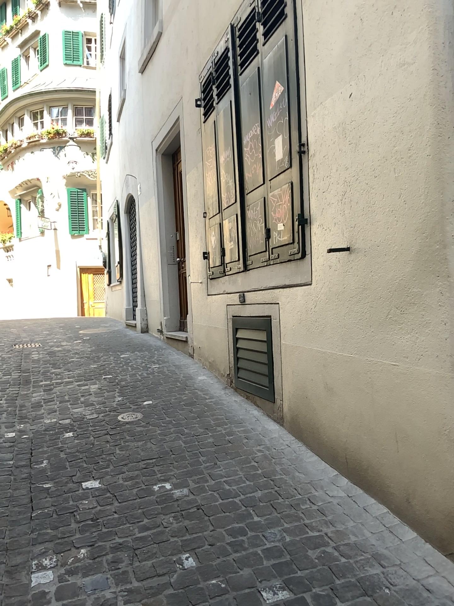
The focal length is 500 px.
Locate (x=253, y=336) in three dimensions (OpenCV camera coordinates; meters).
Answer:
(0.20, 0.28, 4.02)

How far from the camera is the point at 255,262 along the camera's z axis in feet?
12.7

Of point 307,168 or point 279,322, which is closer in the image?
point 307,168

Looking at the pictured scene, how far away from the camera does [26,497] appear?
267cm

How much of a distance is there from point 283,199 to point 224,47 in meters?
1.69

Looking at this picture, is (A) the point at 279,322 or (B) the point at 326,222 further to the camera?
(A) the point at 279,322

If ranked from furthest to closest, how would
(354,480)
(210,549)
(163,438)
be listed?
(163,438), (354,480), (210,549)

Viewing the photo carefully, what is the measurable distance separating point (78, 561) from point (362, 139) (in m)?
2.29

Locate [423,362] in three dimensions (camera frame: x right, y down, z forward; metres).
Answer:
(0.83, 0.26, 2.14)

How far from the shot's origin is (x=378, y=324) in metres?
2.43

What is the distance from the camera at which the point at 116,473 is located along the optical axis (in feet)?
9.59

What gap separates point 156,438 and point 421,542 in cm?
182

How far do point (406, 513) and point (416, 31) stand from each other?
2082mm

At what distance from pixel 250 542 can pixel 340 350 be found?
108cm

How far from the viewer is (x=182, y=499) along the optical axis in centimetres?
260

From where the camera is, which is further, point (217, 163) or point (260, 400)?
point (217, 163)

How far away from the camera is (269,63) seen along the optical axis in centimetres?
348

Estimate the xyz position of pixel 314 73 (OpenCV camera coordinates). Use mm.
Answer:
(493, -1297, 2877)

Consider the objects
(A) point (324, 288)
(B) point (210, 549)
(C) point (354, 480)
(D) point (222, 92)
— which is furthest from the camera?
(D) point (222, 92)

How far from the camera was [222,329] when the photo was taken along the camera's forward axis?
472 cm

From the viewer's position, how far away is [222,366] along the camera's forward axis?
479cm

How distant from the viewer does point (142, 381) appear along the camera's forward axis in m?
4.86

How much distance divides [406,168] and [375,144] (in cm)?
26
